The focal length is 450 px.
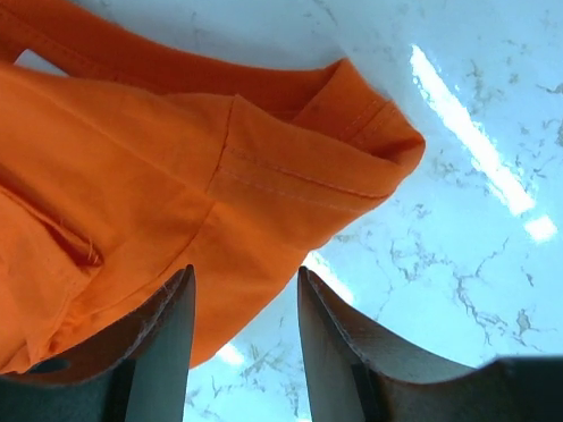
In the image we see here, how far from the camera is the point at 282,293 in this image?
21.1 centimetres

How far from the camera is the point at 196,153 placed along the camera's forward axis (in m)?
0.166

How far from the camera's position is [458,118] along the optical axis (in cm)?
16.7

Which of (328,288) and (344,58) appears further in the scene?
(344,58)

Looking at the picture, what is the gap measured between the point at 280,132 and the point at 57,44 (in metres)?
0.095

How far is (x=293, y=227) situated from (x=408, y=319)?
2.93 inches

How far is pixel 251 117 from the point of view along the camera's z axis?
0.162 metres

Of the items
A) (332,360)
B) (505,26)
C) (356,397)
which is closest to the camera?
(356,397)

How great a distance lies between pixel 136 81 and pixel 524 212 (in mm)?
161

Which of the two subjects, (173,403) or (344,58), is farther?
(344,58)

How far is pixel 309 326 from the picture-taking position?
0.121 meters

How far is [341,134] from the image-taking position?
16.7 cm

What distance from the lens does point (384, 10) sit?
0.156 meters

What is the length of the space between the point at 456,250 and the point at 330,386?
0.386 ft

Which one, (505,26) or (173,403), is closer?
(173,403)

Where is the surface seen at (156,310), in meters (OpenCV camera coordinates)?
(-0.030, 0.024, 0.103)

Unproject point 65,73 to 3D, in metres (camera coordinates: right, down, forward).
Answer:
(-0.085, -0.054, 0.169)

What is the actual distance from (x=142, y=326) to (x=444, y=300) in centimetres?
14.7

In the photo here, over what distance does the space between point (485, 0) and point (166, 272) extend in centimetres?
16.1

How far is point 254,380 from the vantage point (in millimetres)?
238

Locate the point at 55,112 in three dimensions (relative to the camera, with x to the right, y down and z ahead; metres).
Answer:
(-0.089, -0.039, 0.169)

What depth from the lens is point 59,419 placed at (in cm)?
4.7

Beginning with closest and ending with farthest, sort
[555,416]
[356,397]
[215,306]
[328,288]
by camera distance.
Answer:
[555,416] → [356,397] → [328,288] → [215,306]
